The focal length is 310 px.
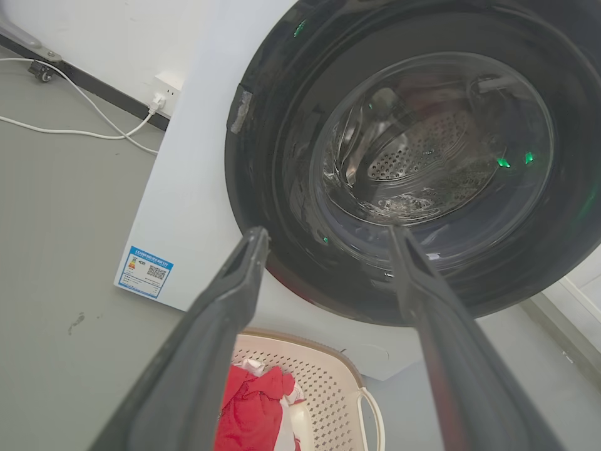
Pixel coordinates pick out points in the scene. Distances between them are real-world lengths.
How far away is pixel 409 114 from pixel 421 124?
0.080 ft

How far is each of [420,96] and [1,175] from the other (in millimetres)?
839

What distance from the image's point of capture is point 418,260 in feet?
0.275

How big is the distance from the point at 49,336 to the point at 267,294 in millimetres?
349

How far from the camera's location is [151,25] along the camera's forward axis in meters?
0.893

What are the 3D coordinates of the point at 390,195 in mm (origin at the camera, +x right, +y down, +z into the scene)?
(141, -48, 470)

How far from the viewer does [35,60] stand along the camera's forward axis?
3.066 feet

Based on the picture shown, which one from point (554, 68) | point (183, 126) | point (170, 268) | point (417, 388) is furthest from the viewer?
point (417, 388)

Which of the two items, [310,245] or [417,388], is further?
[417,388]

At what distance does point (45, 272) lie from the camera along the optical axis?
58.6 centimetres

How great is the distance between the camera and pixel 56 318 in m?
0.543

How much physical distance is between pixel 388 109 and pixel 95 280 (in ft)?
2.000

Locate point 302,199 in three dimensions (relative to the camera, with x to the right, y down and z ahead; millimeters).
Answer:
(2, -36, 422)

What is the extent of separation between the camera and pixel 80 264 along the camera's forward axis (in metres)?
0.627

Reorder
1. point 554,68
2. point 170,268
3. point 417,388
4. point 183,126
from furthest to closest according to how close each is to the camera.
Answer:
point 417,388, point 170,268, point 183,126, point 554,68

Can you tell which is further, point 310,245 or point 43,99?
point 43,99

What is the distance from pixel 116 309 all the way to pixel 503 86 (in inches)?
27.78

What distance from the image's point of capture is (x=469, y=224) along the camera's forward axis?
0.457 meters

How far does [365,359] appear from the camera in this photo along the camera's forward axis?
0.674 metres

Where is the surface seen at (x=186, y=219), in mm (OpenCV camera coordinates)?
(-169, -9, 476)

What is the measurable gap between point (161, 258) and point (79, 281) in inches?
7.74

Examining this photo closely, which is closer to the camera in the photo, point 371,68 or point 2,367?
point 371,68

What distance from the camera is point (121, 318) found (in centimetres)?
59.2
